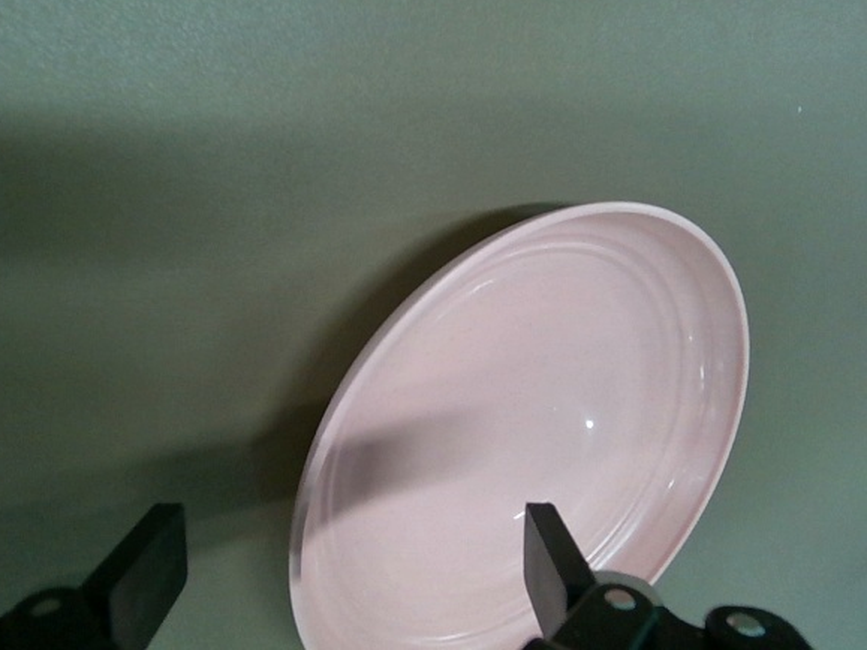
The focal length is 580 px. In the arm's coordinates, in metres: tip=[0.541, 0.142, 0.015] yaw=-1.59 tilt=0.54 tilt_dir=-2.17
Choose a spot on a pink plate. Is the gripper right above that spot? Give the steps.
Pink plate: pixel (565, 366)
Where the gripper would land: (339, 489)
Error right in the picture ≈ 0.094 m
Error up in the picture ≈ 0.015 m
Picture right, in the arm's axes = (cos(yaw), sin(yaw)) = (cos(-1.59), sin(-1.59)) = (-0.019, -1.000)
Picture up, in the arm's axes = (-sin(yaw), cos(yaw)) = (1.000, -0.019)
Move = error right * picture right + error up * picture up = 0.094 * (-0.019, -1.000) + 0.015 * (1.000, -0.019) = (0.013, -0.094) m
New position = tip + move = (0.541, 0.142) + (0.013, -0.094) = (0.554, 0.048) m
Distance to move = sqrt(0.013^2 + (-0.094)^2) = 0.095 m
Lined up (within 0.02 m)? 0.095 >= 0.02, so no
